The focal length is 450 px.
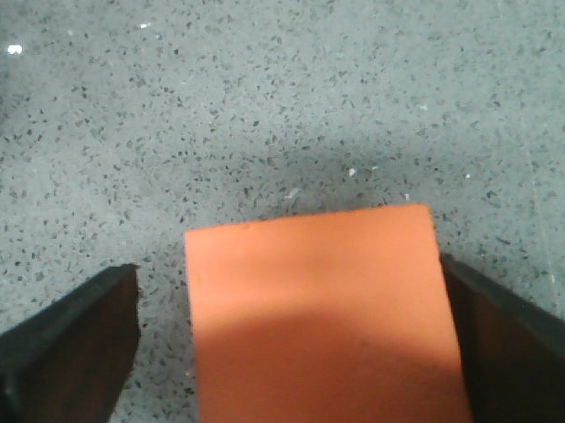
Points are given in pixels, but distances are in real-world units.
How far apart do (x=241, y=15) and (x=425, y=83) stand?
0.08 metres

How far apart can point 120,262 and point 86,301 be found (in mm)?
79

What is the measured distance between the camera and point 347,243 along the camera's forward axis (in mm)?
105

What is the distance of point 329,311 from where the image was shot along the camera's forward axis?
101 millimetres

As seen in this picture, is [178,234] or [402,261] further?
[178,234]

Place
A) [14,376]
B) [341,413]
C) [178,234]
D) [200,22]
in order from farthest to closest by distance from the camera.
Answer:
[200,22] > [178,234] > [341,413] > [14,376]

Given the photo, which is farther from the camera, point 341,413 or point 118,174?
point 118,174

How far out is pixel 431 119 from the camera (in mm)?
181

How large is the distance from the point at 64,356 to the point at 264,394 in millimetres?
41

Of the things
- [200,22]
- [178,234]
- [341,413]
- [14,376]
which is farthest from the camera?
[200,22]

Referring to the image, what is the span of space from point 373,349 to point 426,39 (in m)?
0.14

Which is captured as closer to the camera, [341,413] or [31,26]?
[341,413]

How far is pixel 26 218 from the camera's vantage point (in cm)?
16.4

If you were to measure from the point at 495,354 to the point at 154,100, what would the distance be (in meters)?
0.15

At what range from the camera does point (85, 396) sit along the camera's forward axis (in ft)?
0.27

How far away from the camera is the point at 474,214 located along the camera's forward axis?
171 mm

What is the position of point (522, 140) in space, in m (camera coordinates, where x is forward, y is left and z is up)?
(0.180, -0.096, 0.029)

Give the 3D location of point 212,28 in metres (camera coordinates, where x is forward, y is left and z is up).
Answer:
(0.187, 0.030, 0.078)

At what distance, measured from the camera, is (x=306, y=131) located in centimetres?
17.7

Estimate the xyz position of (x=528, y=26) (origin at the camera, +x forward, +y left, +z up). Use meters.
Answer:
(0.194, -0.108, 0.081)

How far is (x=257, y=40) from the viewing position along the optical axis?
7.36 inches

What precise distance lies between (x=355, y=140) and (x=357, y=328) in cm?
9.5

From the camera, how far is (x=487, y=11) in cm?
19.5
